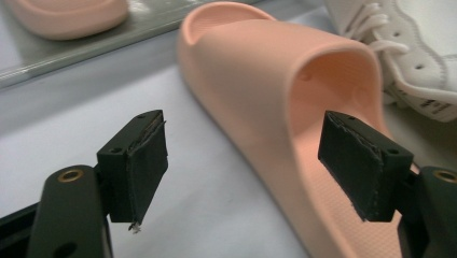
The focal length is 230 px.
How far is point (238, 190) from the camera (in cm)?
15.9
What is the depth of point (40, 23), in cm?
18.0
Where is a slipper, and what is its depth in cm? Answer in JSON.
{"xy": [272, 71], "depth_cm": 11.8}
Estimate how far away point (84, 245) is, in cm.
4.8
